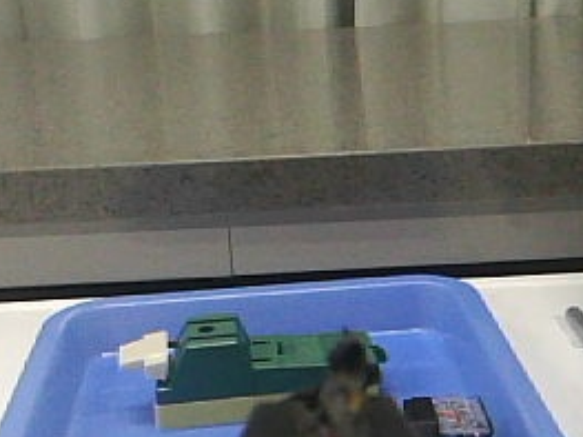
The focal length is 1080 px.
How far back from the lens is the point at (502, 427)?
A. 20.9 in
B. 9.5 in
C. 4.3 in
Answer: A
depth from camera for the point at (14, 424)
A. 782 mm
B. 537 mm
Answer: B
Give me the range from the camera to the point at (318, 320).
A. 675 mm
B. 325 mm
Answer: A
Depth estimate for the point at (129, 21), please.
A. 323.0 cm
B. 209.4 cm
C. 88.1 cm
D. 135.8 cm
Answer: D
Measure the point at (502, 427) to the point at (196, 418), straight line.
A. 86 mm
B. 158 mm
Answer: B
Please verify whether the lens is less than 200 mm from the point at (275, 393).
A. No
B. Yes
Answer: A
